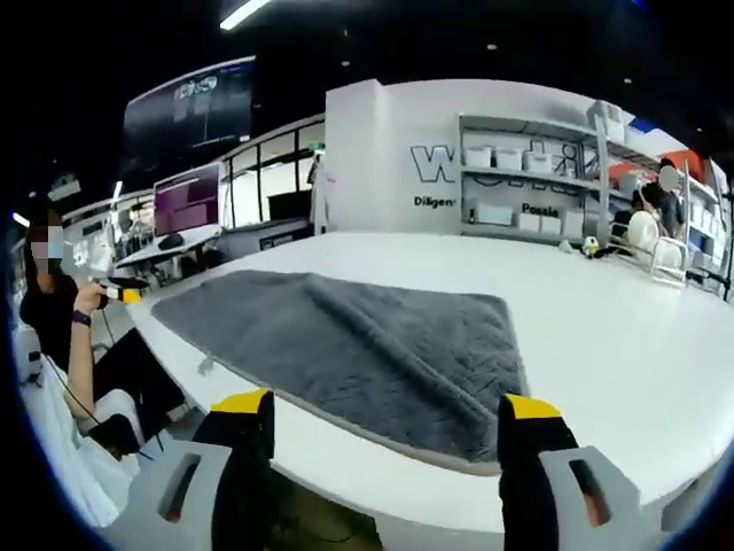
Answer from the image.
Q1. Range to the spot at (x=216, y=307) in feet?
A1. Around 1.3 ft.

Q2. Please tell me the depth of the spot at (x=551, y=223) as seen from the camera. Give it in feet.
A2. Around 6.6 ft.

Q3. Is the spot at (x=431, y=176) more than 20 ft from where the picture was taken? Reply YES or NO.
A3. NO.

Q4. Which is closer to where the photo was taken from, the spot at (x=540, y=155) or the spot at (x=504, y=255)?
A4. The spot at (x=504, y=255).

Q5. Depth-wise, the spot at (x=493, y=169) or the spot at (x=265, y=148): which comes first?
A5. The spot at (x=493, y=169).

